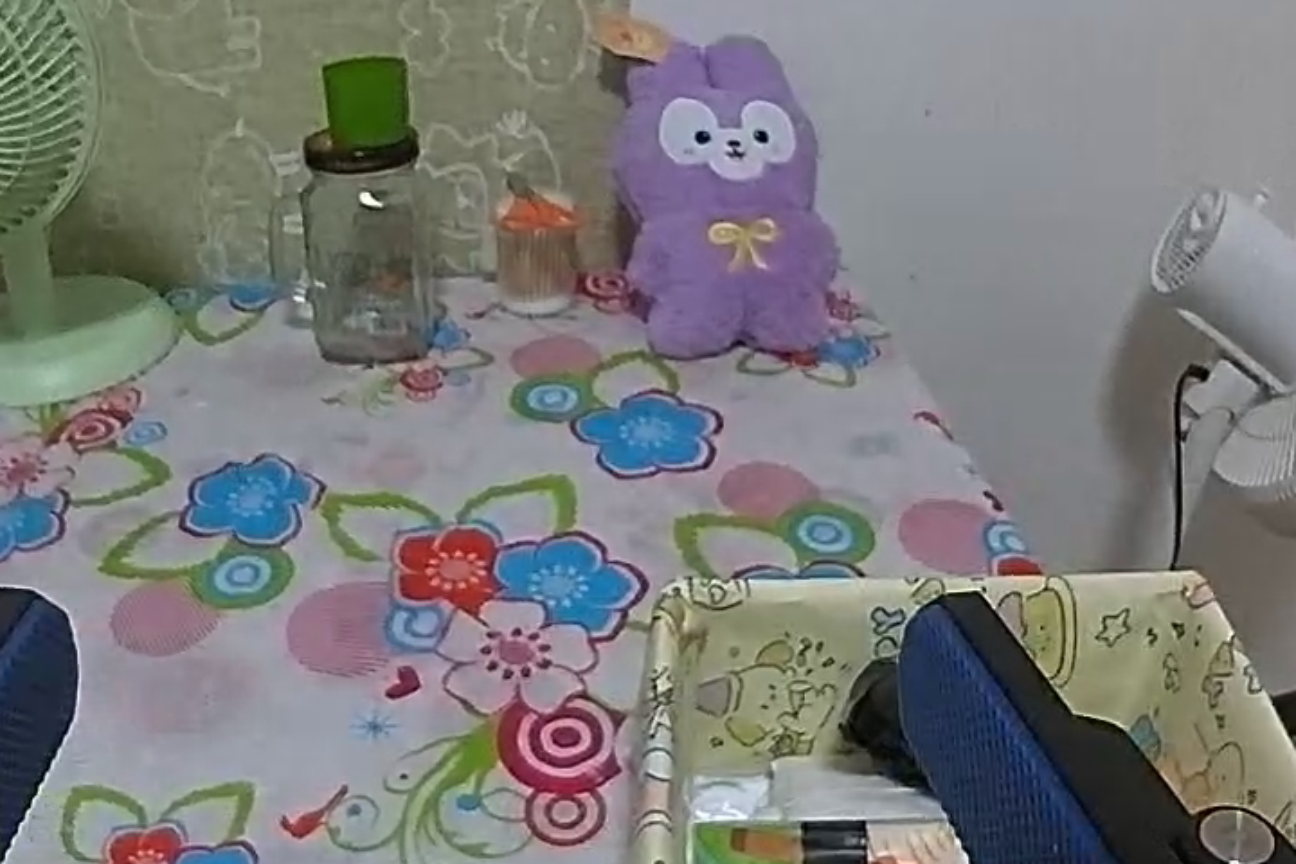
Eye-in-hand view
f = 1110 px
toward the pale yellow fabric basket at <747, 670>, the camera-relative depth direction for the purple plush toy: closer
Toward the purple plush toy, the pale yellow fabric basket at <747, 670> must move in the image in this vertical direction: up.
